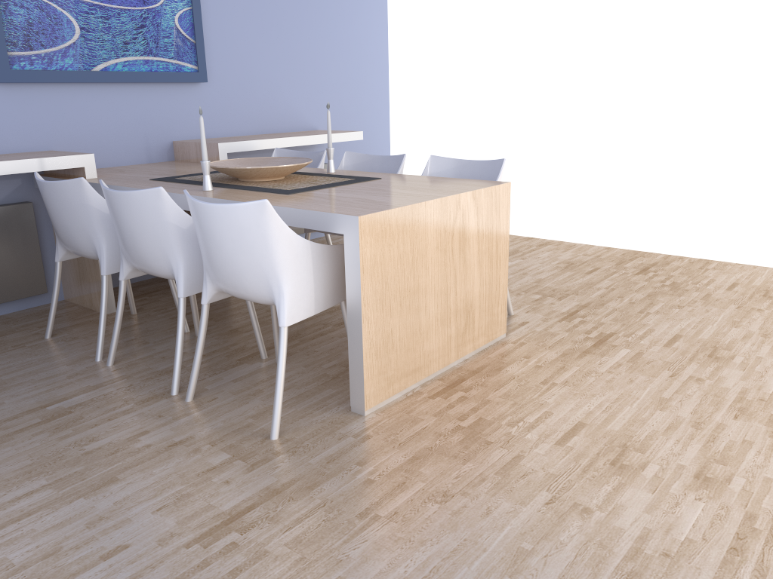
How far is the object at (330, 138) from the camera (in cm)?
337.9
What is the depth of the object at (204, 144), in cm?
281.7
